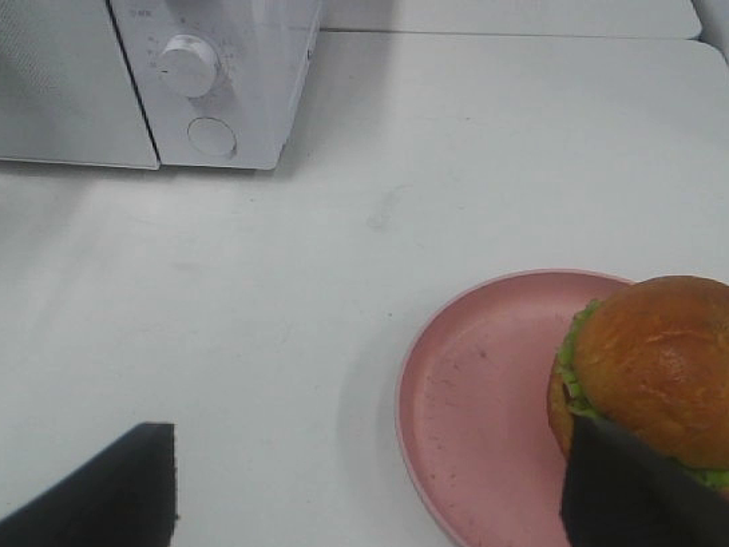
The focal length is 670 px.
The side offset from the fingertips to the burger at pixel (678, 363) works out to 14 centimeters right.
I need to move sideways to line up with the pink plate at pixel (478, 428), and the move is 7 centimeters right.
Only counting the approach direction, the pink plate at pixel (478, 428) is forward of the fingertip plane by 23 centimeters.
As far as I can tell, the burger at pixel (678, 363) is 31 centimeters from the camera.
